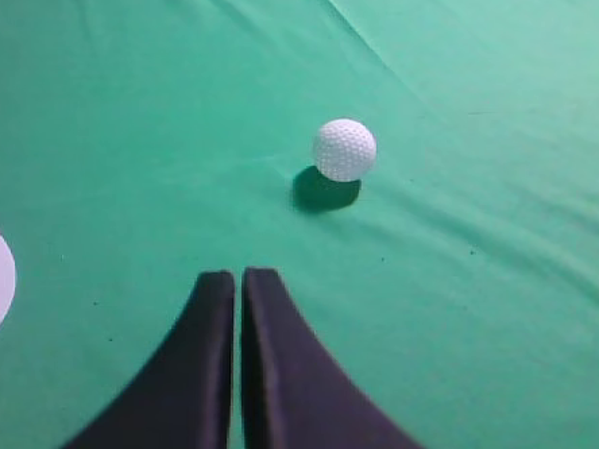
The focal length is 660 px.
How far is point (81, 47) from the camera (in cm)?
53.4
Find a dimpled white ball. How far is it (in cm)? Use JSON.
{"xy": [346, 147], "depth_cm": 39.7}
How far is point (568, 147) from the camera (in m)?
0.458
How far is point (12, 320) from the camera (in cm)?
33.6
